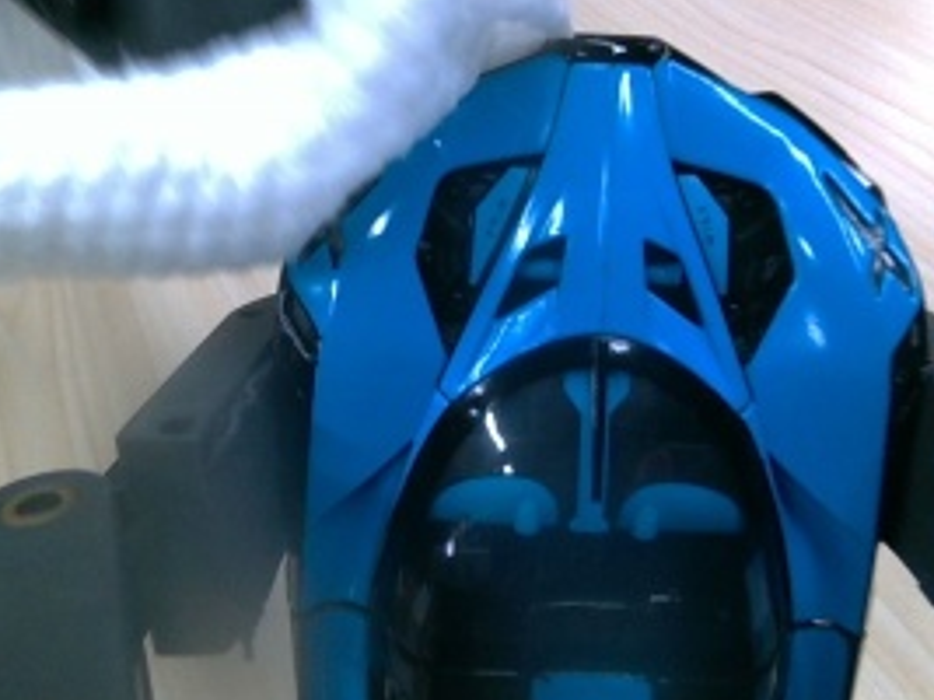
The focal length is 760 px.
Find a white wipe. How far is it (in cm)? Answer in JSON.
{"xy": [176, 166], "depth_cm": 7.1}
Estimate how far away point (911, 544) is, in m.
0.08
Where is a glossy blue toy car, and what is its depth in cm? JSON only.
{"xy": [603, 302], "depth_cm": 6.9}
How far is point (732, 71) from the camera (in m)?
0.30
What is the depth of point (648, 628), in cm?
7.1
